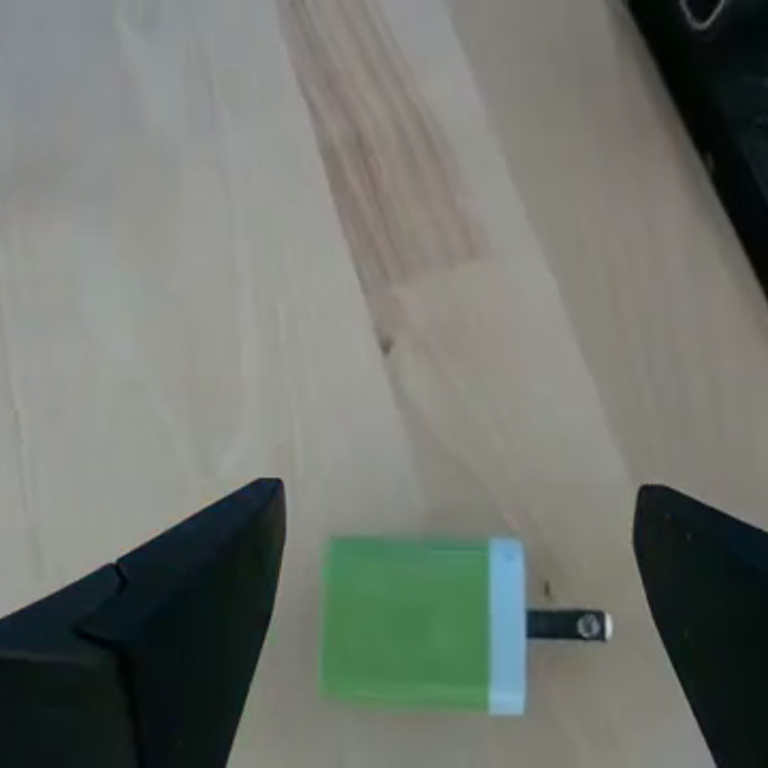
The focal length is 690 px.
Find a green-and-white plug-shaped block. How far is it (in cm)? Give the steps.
Pixel: (421, 621)
Edge pixels: (322, 621), (527, 627)
Size in pixels = sqrt((527 - 322)^2 + (627 - 621)^2) = 205 px
Real size ≈ 4.2 cm
Distance = focal length * real size / size in pixels = 690 * 4.2 / 205 = 14.1 cm
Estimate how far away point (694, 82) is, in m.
0.181
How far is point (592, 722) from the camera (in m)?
0.151
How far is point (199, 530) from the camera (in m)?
0.085
